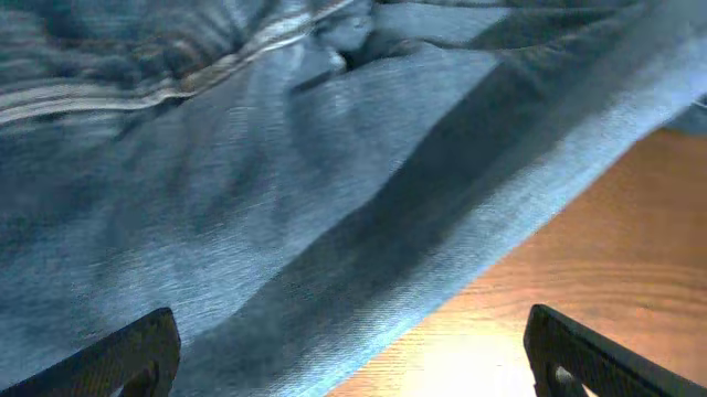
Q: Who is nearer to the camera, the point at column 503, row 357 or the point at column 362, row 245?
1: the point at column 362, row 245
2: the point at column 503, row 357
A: 1: the point at column 362, row 245
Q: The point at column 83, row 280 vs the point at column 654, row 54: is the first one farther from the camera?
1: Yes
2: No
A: 2: No
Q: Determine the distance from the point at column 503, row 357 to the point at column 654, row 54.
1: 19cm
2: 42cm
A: 1: 19cm
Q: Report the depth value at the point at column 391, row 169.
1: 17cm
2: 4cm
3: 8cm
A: 1: 17cm
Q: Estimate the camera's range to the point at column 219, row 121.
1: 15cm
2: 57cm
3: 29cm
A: 1: 15cm
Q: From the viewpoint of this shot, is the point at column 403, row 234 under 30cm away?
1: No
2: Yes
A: 2: Yes
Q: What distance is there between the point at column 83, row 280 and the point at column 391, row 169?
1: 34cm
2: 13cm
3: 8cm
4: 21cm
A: 2: 13cm
